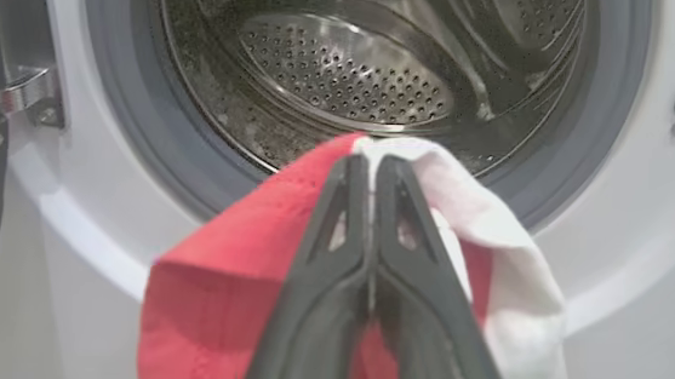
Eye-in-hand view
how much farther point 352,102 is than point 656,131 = 38.9 cm
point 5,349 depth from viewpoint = 52.5 cm
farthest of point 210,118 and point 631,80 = point 210,118
